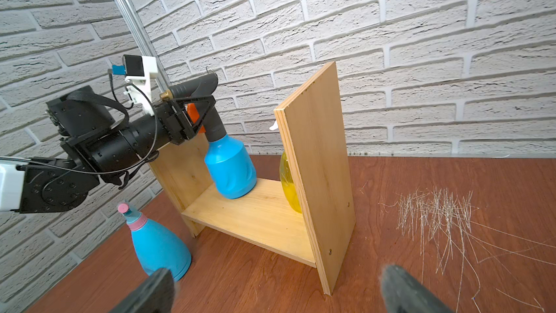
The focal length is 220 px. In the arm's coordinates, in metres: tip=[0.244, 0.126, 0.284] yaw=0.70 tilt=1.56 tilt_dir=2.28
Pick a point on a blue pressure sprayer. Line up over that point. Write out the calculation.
Blue pressure sprayer: at (229, 172)
Where the gripper would land: below the image
Offset right in the image ≈ -0.150 m
Offset up in the image ≈ 0.333 m
Image right, in the arm's axes = (cos(yaw), sin(yaw)) = (cos(0.70), sin(0.70)) = (0.765, 0.644)
Image up, in the arm's axes = (-sin(yaw), cos(yaw)) = (-0.644, 0.765)
Move = offset right × image right + offset up × image up = -0.150 × (0.765, 0.644) + 0.333 × (-0.644, 0.765) = (-0.329, 0.158) m
Goal = tip + move = (0.244, 0.126) + (-0.329, 0.158) = (-0.085, 0.284) m
Distance to move = √((-0.329)² + 0.158²) = 0.365 m
Lined up before the move (within 0.02 m)? 0.365 ≥ 0.02, so no
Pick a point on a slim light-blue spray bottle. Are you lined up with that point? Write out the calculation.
Slim light-blue spray bottle: at (158, 247)
Where the gripper would land: below the image
Offset right in the image ≈ -0.303 m
Offset up in the image ≈ 0.239 m
Image right, in the arm's axes = (cos(yaw), sin(yaw)) = (cos(0.70), sin(0.70)) = (0.765, 0.644)
Image up, in the arm's axes = (-sin(yaw), cos(yaw)) = (-0.644, 0.765)
Move = offset right × image right + offset up × image up = -0.303 × (0.765, 0.644) + 0.239 × (-0.644, 0.765) = (-0.386, -0.012) m
Goal = tip + move = (0.244, 0.126) + (-0.386, -0.012) = (-0.142, 0.114) m
Distance to move = √((-0.386)² + (-0.012)²) = 0.386 m
Lined up (within 0.02 m)? 0.386 ≥ 0.02, so no
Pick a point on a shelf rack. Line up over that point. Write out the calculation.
Shelf rack: at (248, 222)
Where the gripper would land: below the image
Offset right in the image ≈ -0.126 m
Offset up in the image ≈ 0.265 m
Image right, in the arm's axes = (cos(yaw), sin(yaw)) = (cos(0.70), sin(0.70)) = (0.765, 0.644)
Image up, in the arm's axes = (-sin(yaw), cos(yaw)) = (-0.644, 0.765)
Move = offset right × image right + offset up × image up = -0.126 × (0.765, 0.644) + 0.265 × (-0.644, 0.765) = (-0.267, 0.122) m
Goal = tip + move = (0.244, 0.126) + (-0.267, 0.122) = (-0.023, 0.248) m
Distance to move = √((-0.267)² + 0.122²) = 0.294 m
Lined up before the move (within 0.02 m)? 0.294 ≥ 0.02, so no
